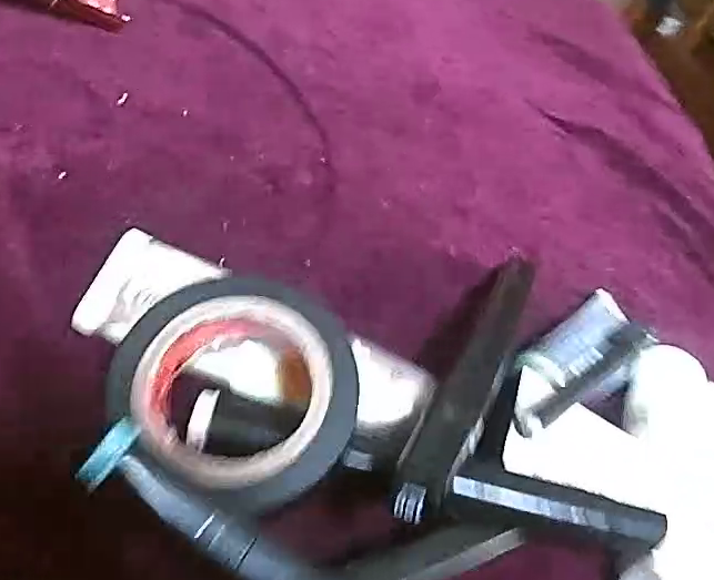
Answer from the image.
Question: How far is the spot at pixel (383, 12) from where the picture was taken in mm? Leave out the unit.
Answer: 398

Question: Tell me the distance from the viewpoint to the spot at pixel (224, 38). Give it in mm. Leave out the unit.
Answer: 312

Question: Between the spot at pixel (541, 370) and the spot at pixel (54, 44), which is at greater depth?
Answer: spot at pixel (54, 44)

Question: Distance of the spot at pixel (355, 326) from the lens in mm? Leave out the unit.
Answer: 235

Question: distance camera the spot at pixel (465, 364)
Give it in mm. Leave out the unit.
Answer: 199

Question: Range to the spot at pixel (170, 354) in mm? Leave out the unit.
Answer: 170

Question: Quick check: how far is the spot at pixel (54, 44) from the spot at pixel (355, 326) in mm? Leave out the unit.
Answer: 177

